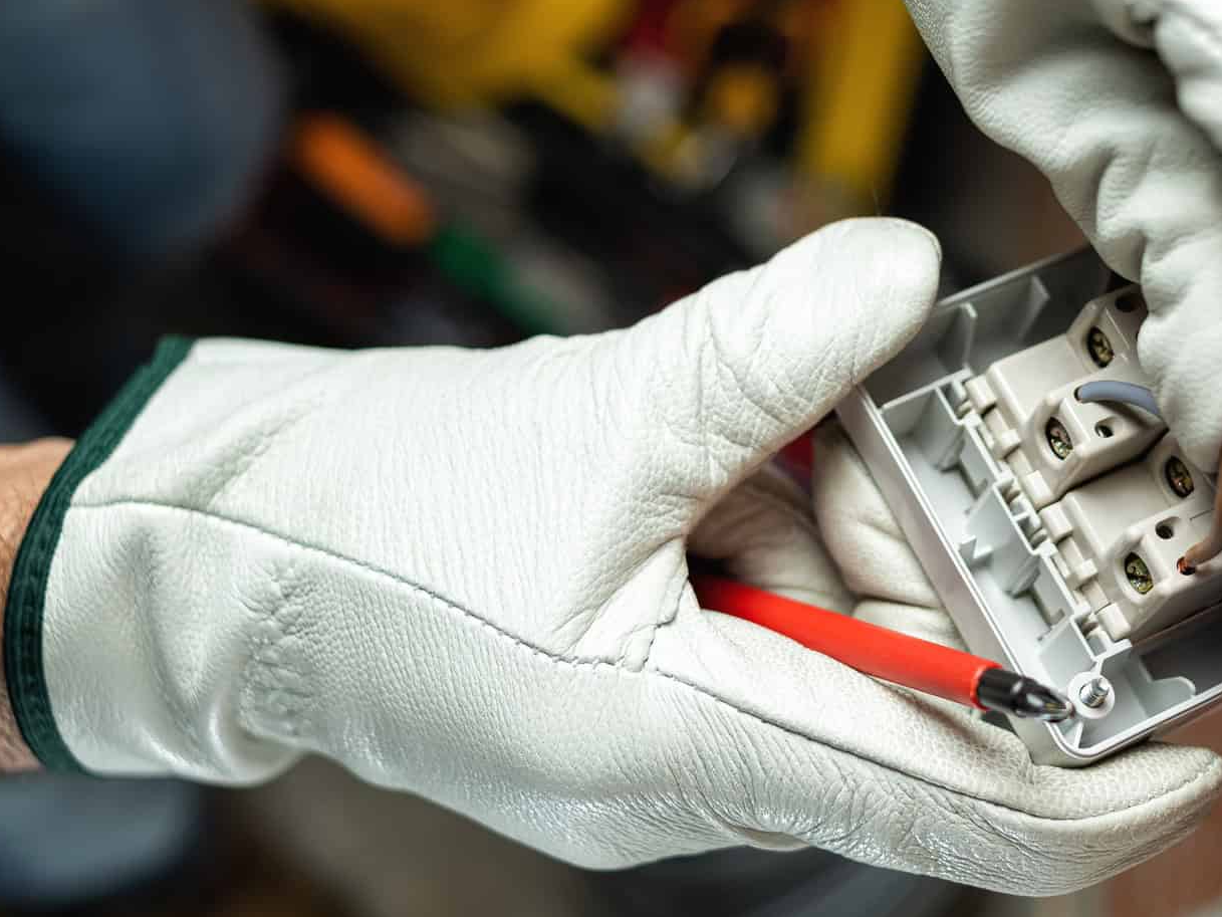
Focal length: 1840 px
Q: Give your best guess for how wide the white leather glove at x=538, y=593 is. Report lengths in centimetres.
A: around 9.7 centimetres
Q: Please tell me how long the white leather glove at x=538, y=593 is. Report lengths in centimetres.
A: around 23.7 centimetres
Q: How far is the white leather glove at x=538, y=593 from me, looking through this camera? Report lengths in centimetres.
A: around 34.9 centimetres
